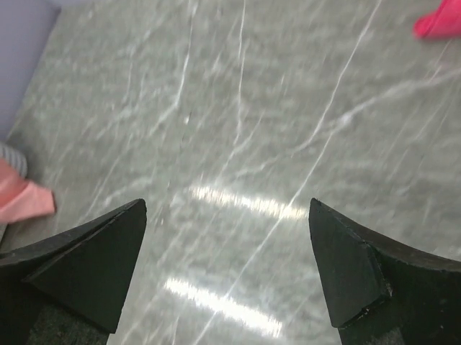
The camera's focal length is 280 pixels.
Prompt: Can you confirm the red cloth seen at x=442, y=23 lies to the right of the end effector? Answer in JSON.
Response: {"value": true}

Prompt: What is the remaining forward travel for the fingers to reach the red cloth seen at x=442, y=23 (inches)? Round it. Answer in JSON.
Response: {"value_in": 10}

